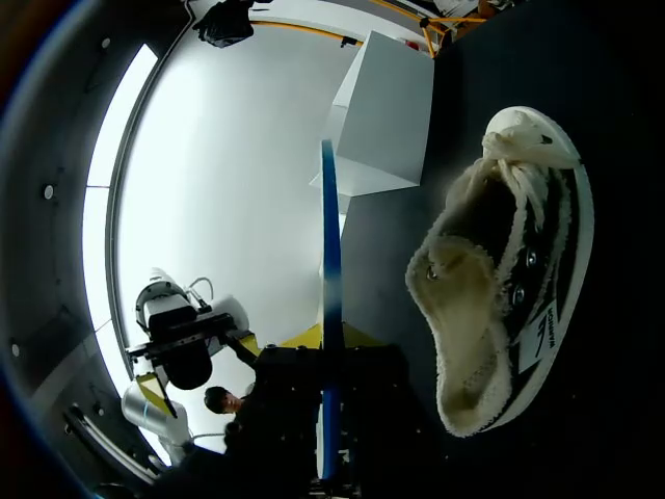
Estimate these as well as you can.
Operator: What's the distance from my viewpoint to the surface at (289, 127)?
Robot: 1.37 meters.
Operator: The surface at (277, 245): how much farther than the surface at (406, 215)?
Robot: 1.19 meters.
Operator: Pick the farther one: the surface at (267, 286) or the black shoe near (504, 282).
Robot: The surface at (267, 286).
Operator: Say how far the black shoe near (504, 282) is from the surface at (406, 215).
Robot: 0.29 meters.
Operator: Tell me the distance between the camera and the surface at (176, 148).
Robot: 1.21 meters.
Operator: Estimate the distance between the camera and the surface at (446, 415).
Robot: 0.12 meters.
